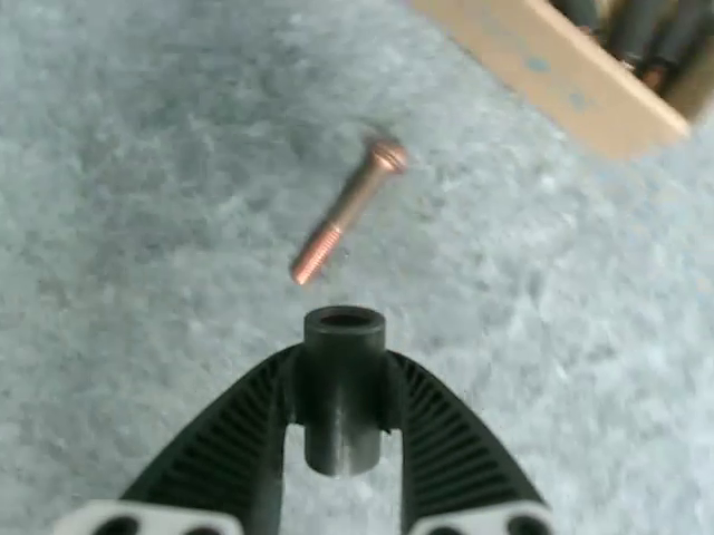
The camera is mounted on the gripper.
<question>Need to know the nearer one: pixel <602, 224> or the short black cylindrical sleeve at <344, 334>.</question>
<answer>the short black cylindrical sleeve at <344, 334></answer>
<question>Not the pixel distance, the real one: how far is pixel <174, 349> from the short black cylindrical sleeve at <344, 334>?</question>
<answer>approx. 134 millimeters</answer>
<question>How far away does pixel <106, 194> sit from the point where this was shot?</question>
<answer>approx. 214 millimeters</answer>
